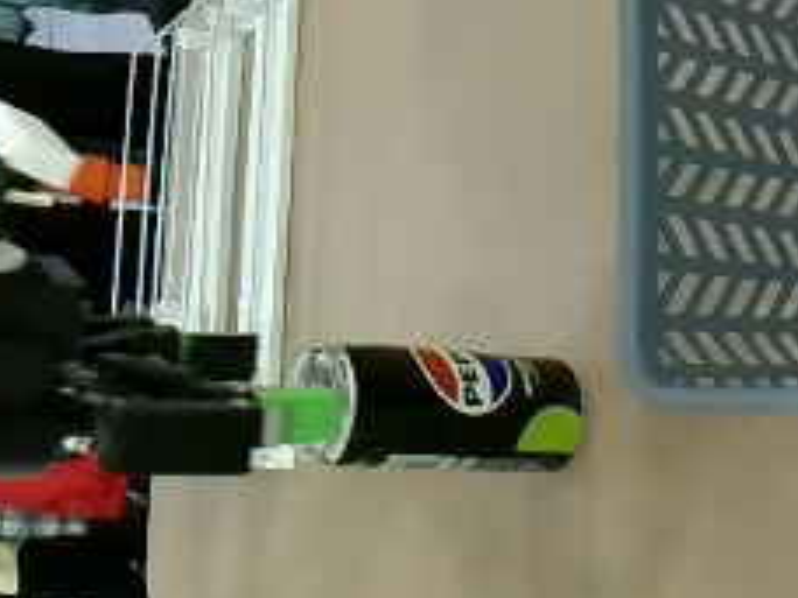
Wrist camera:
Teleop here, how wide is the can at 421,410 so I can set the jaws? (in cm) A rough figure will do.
5 cm.
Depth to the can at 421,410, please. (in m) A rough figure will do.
0.54 m.
